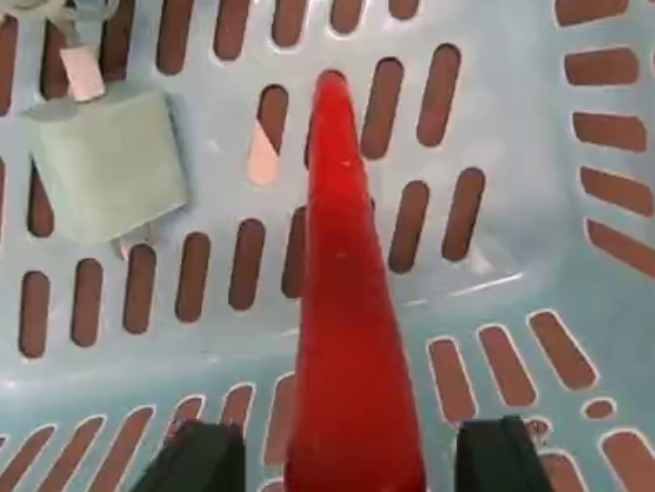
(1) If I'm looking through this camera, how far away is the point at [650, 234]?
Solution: Roughly 18.2 centimetres from the viewpoint.
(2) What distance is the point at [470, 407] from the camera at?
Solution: Its depth is about 19.8 centimetres.
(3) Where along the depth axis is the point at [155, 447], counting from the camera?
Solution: I'd estimate 22.4 centimetres.
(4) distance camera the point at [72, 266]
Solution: 26.4 centimetres from the camera.
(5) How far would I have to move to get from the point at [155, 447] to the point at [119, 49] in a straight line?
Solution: Roughly 14.3 centimetres in a straight line.
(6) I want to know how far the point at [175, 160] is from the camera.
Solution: That's 23.8 centimetres.
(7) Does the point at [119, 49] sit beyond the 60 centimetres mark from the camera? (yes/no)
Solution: no
